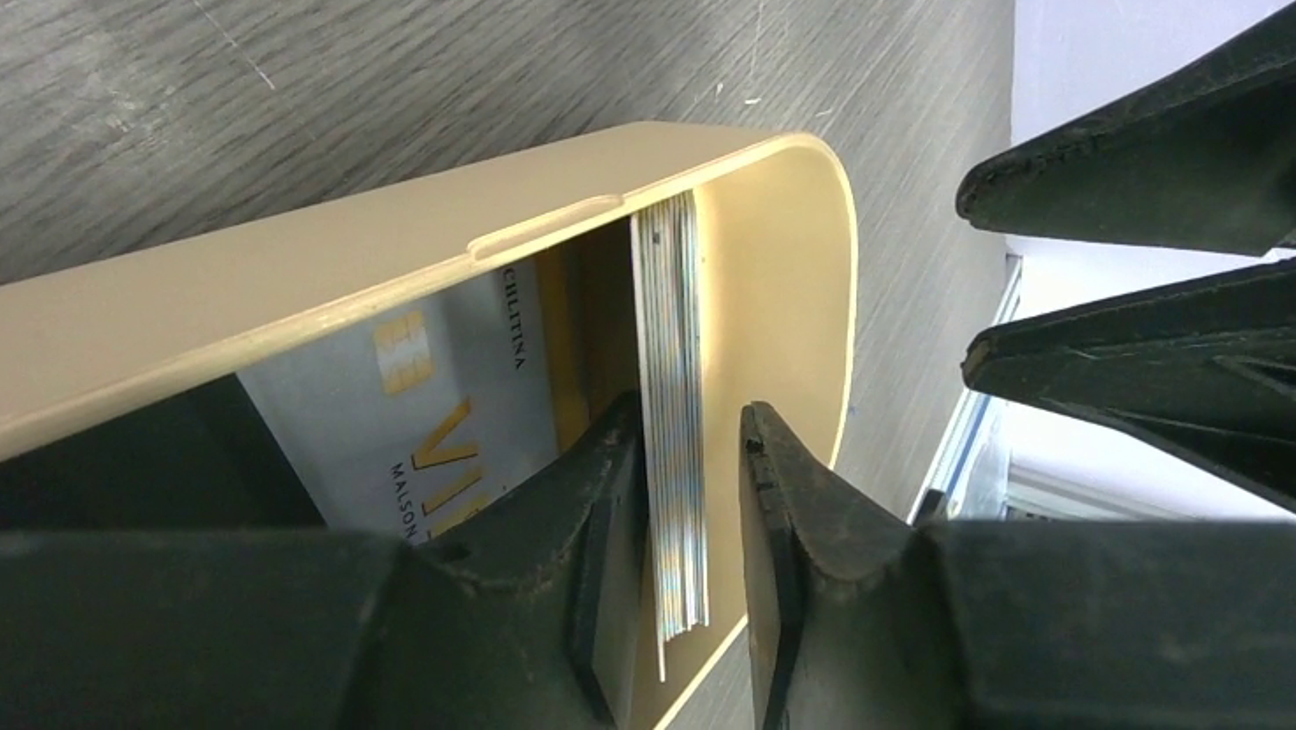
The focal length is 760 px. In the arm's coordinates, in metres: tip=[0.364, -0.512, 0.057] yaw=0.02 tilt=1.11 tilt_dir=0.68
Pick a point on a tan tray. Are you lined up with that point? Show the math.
Tan tray: pixel (104, 335)
Spot straight below the gripper: (571, 373)
Gap right in the image ≈ -0.092 m
Gap up in the image ≈ 0.040 m
Image right, in the arm's axes = (cos(yaw), sin(yaw)) = (cos(0.02), sin(0.02)) = (1.000, 0.020)
Image up, in the arm's axes = (-sin(yaw), cos(yaw)) = (-0.020, 1.000)
Move = gap right · image right + gap up · image up = -0.092 · (1.000, 0.020) + 0.040 · (-0.020, 1.000) = (-0.093, 0.038) m
Target = tip + move = (0.364, -0.512) + (-0.093, 0.038) = (0.271, -0.474) m
Length of the move = √((-0.093)² + 0.038²) = 0.100 m
Lined up (within 0.02 m)? 0.100 ≥ 0.02, so no
